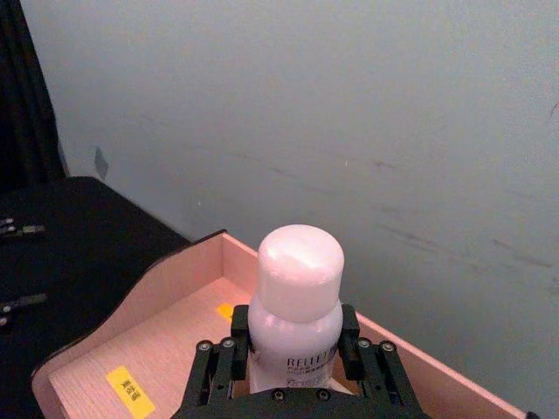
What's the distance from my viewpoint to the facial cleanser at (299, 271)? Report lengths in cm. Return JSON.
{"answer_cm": 12.3}

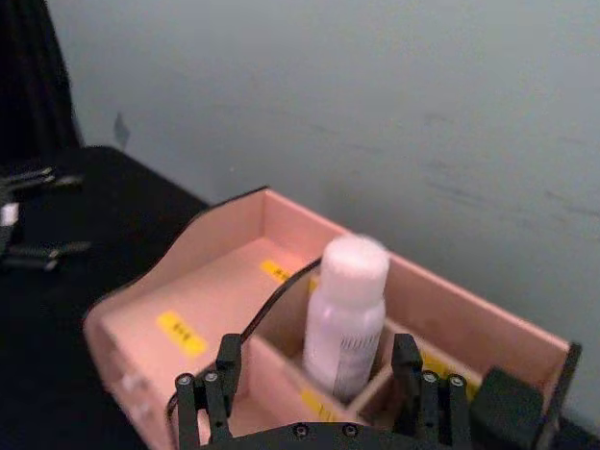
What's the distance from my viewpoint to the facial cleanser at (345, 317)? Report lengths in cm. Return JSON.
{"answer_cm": 20.1}

